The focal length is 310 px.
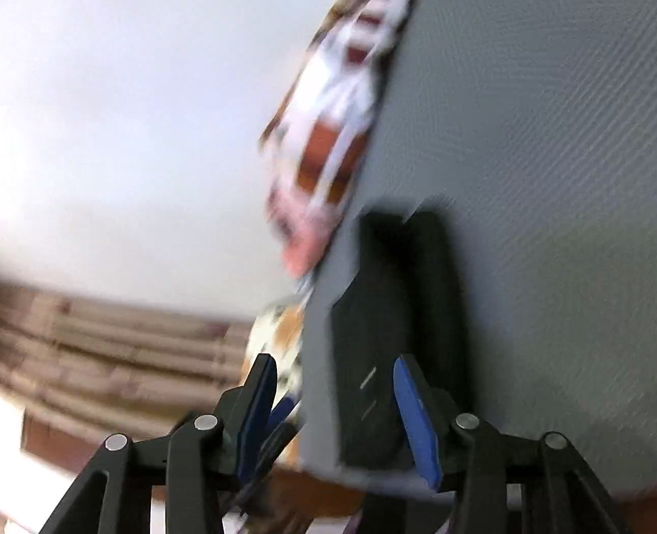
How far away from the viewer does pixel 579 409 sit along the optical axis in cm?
9.6

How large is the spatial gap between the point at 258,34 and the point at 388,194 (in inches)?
17.61

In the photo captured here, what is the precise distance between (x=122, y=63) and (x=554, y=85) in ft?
2.673

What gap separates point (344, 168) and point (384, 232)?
1.196 ft

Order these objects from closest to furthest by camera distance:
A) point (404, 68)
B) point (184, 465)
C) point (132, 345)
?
1. point (184, 465)
2. point (404, 68)
3. point (132, 345)

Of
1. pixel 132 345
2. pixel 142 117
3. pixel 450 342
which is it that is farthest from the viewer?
pixel 132 345

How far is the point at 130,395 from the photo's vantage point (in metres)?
1.201

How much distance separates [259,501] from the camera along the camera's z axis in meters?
0.280

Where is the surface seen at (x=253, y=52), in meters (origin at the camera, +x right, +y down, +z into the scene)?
(-0.156, -0.450, 0.531)

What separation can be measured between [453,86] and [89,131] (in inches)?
36.09

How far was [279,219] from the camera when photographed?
77.6 cm

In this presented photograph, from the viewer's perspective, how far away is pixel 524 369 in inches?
5.52

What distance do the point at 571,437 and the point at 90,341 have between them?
71.08 inches

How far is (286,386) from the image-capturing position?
3.311 feet

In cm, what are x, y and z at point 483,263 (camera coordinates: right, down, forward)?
(10.4, -0.3, 19.3)

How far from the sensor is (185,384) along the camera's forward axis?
1.296 metres

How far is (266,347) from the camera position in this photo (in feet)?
3.911

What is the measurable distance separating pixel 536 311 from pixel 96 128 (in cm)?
99.7

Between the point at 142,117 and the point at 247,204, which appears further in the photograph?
the point at 247,204

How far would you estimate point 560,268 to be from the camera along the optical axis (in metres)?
0.127

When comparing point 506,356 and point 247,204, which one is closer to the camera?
point 506,356

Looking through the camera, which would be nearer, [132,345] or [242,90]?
[242,90]

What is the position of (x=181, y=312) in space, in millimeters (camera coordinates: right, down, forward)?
(-751, 229, 1473)
